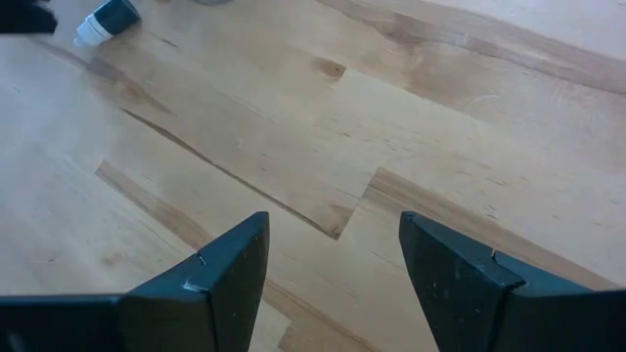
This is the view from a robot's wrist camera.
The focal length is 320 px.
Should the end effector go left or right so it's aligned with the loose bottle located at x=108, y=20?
left
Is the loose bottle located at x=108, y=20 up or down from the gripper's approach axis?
up
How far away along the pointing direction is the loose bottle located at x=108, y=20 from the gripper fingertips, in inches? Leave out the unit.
5.6
